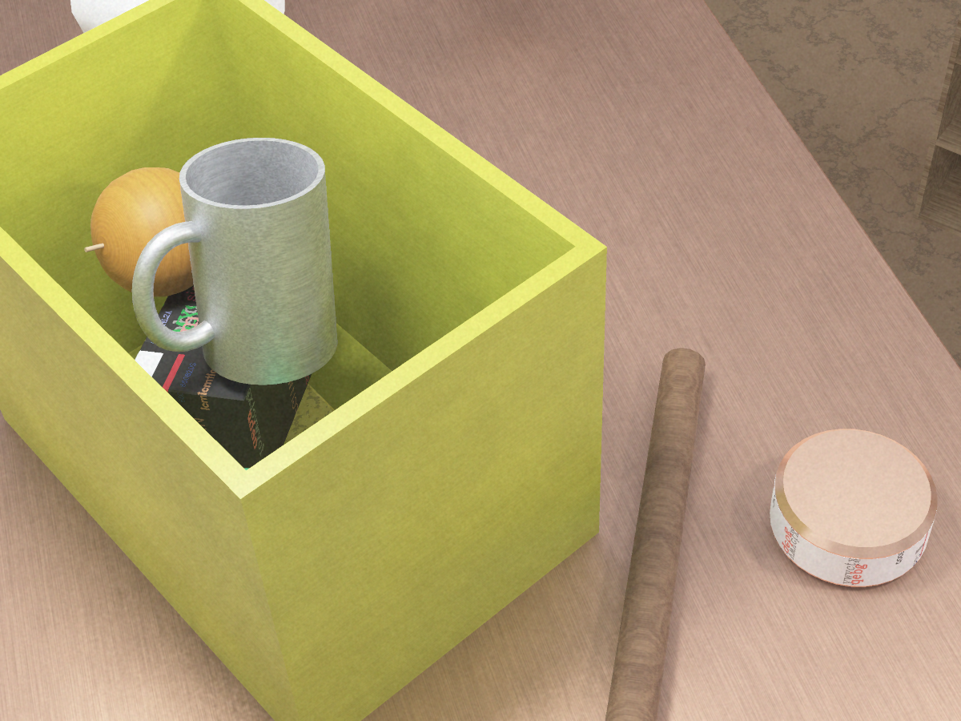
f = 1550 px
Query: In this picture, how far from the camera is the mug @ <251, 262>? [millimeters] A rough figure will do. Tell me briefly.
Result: Looks like 728 millimetres.
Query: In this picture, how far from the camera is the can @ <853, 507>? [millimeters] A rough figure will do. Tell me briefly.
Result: Looks like 813 millimetres.
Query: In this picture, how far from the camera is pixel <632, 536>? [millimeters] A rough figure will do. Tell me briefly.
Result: Looks like 849 millimetres.
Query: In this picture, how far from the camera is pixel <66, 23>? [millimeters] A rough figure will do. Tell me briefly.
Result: Looks like 1178 millimetres.
